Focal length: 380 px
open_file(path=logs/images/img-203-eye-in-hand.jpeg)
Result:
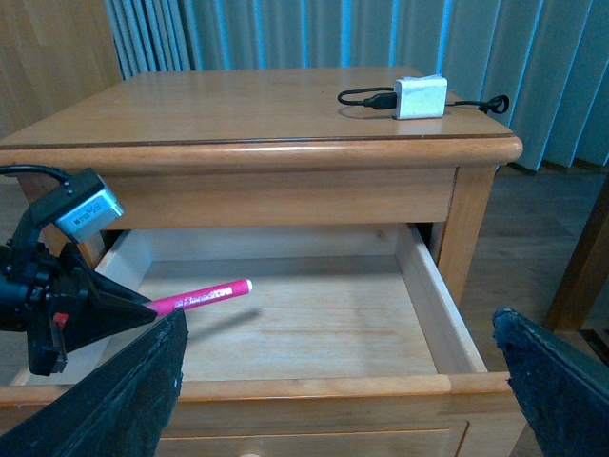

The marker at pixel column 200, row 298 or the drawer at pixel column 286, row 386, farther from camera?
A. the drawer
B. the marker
B
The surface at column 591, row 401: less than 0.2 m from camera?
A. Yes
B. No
A
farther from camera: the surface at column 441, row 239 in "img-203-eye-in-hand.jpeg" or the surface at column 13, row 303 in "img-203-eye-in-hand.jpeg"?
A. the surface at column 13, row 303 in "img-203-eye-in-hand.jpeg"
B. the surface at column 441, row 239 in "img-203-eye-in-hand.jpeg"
B
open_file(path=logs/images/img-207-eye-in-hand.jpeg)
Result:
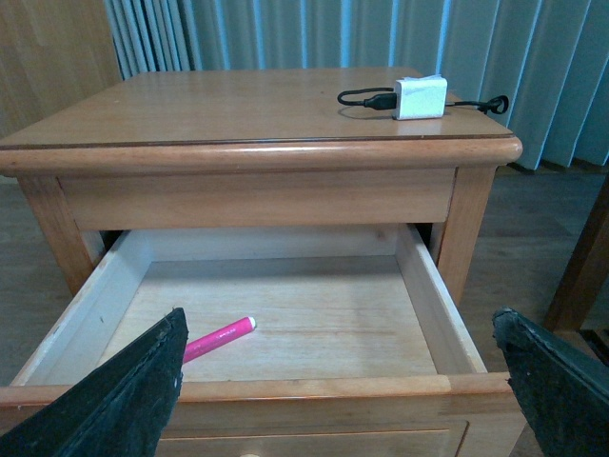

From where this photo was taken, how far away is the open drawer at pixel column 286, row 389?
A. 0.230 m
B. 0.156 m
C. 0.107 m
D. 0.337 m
A
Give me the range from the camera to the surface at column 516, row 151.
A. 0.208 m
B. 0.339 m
B
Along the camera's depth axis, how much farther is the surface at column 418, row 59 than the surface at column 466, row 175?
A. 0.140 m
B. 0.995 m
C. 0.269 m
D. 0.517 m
B
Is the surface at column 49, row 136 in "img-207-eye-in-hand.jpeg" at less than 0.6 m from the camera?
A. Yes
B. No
A
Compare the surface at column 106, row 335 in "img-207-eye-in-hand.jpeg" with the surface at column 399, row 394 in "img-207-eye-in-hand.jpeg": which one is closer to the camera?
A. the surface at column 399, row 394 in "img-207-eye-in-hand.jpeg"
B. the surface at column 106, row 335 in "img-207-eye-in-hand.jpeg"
A
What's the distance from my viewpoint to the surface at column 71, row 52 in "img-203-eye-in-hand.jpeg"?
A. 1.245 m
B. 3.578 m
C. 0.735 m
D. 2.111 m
A
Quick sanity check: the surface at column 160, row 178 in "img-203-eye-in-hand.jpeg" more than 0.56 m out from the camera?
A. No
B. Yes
A
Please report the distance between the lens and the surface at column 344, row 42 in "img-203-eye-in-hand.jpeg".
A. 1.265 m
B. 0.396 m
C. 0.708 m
A
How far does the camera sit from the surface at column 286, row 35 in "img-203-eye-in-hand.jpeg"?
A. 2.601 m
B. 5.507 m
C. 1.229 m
C
